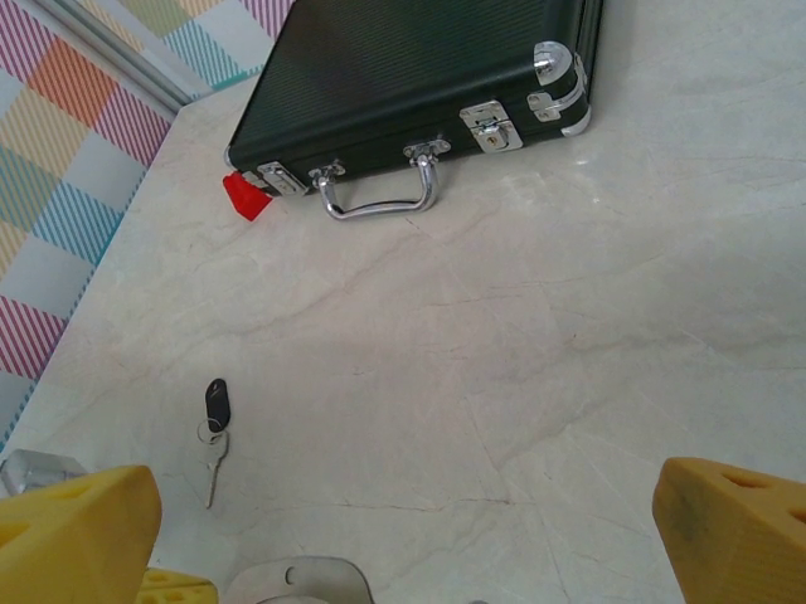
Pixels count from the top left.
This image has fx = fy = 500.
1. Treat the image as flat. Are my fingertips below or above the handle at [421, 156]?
Below
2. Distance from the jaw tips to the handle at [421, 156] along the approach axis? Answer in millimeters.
275 mm
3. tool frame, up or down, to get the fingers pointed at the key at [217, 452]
Down
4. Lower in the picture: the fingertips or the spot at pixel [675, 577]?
The spot at pixel [675, 577]
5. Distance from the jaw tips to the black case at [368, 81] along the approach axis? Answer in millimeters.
308 mm
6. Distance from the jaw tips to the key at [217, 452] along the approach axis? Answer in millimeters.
211 mm
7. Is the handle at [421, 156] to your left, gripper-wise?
No
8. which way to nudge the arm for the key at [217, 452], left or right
Left
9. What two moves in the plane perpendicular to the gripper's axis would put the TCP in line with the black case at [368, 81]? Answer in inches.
Left 0.9 in and up 2.4 in
